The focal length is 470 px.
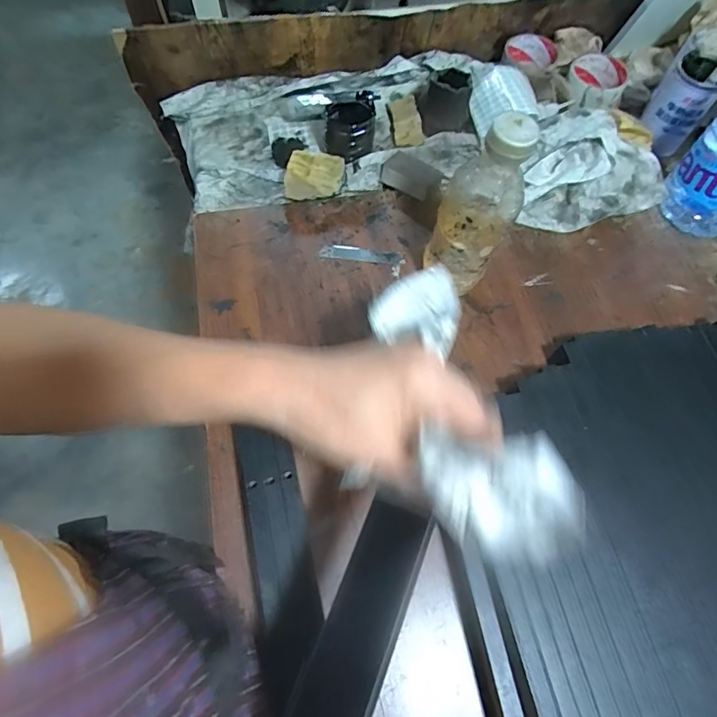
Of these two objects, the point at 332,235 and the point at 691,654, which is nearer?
the point at 691,654

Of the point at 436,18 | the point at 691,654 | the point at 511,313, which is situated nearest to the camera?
the point at 691,654

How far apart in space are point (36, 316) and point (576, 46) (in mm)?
776

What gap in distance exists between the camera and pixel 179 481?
4.315ft

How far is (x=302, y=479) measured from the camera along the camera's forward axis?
456 mm

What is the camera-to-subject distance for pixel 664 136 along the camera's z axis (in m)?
0.614

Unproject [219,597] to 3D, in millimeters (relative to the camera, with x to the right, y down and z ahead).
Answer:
(-109, 187, 370)

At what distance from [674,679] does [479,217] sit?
40.6 cm

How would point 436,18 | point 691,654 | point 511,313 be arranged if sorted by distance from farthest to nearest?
point 436,18
point 511,313
point 691,654

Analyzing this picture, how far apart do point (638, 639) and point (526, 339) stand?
0.290 meters

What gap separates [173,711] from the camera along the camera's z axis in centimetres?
22.0

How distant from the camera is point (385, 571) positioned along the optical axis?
296mm

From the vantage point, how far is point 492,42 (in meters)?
0.681

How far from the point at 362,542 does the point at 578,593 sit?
8.12 inches

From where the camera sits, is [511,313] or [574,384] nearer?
[574,384]

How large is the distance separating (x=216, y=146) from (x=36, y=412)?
476 mm

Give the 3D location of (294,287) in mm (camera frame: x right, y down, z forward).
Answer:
(-74, -82, 546)

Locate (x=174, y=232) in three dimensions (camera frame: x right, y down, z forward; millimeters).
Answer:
(-665, -457, 1712)

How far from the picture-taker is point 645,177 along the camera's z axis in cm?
56.7

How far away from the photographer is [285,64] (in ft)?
2.159

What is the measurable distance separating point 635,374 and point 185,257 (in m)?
1.544

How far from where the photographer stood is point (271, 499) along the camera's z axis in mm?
417
